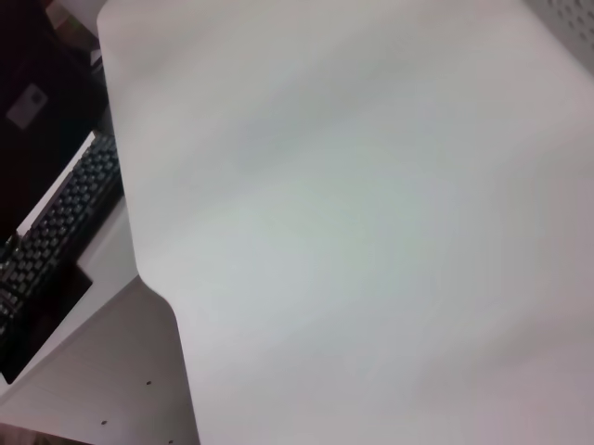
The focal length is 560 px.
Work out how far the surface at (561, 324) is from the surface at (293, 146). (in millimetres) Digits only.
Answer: 207
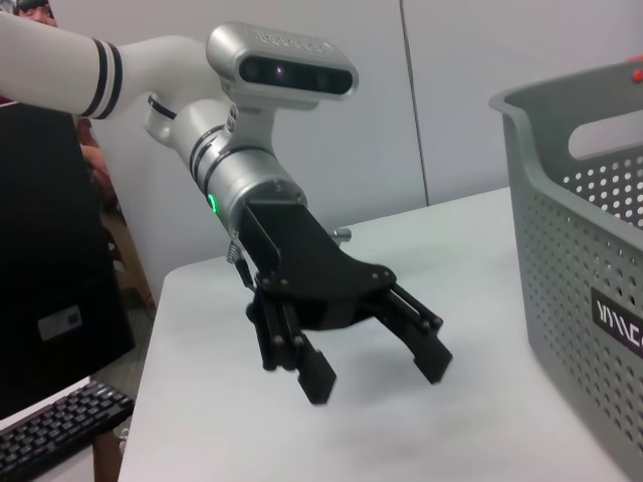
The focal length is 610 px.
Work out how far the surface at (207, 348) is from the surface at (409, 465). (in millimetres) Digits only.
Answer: 256
